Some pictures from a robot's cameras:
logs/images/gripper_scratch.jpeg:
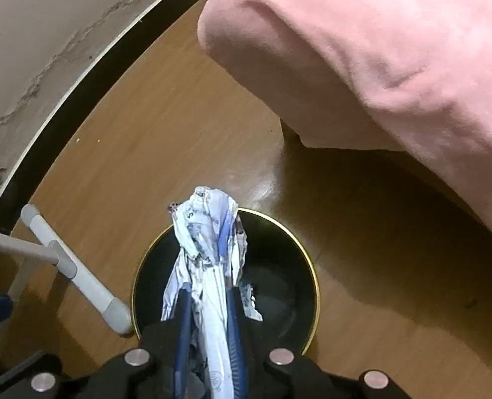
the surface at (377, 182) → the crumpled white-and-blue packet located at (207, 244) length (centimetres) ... 57
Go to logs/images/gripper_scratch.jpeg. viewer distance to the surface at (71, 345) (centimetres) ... 60
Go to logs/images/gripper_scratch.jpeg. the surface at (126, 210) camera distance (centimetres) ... 69
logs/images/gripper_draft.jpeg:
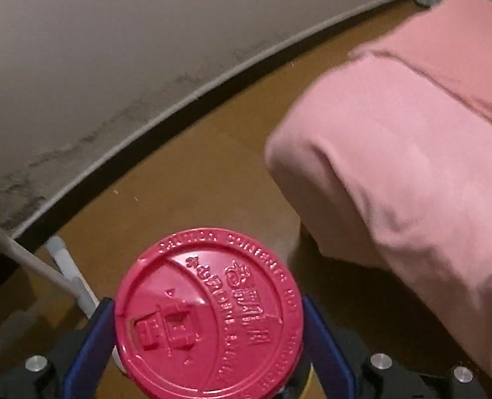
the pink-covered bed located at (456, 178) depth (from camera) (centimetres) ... 37
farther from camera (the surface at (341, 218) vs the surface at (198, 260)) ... surface at (341, 218)
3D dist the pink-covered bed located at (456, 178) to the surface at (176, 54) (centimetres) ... 85
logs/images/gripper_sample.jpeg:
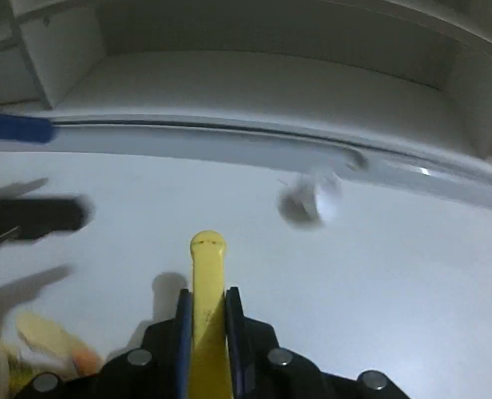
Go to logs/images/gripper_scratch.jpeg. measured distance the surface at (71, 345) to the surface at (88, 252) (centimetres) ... 25
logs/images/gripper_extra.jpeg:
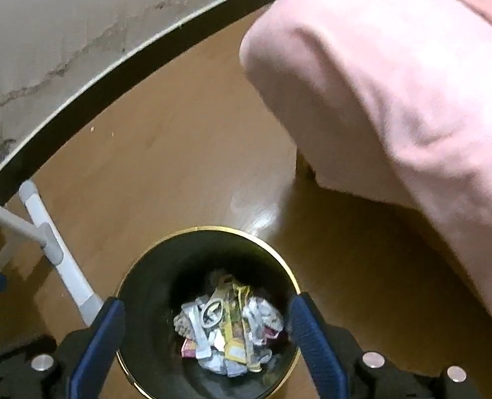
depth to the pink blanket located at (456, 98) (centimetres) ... 22
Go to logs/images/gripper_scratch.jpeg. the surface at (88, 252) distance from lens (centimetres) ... 67
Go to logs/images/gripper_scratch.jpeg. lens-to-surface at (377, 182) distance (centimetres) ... 61
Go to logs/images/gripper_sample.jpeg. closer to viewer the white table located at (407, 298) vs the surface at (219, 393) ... surface at (219, 393)
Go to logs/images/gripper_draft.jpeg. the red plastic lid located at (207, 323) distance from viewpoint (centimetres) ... 10
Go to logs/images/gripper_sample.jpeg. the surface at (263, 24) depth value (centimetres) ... 33
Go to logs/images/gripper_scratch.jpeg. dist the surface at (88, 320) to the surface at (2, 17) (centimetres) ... 78
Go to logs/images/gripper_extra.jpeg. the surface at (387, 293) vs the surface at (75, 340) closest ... surface at (75, 340)
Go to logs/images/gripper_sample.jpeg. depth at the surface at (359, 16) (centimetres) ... 30
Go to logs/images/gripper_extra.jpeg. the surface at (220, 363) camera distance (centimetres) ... 48
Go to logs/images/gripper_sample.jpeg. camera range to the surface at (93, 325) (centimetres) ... 15
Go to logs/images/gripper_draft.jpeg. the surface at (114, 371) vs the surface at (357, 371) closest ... surface at (357, 371)
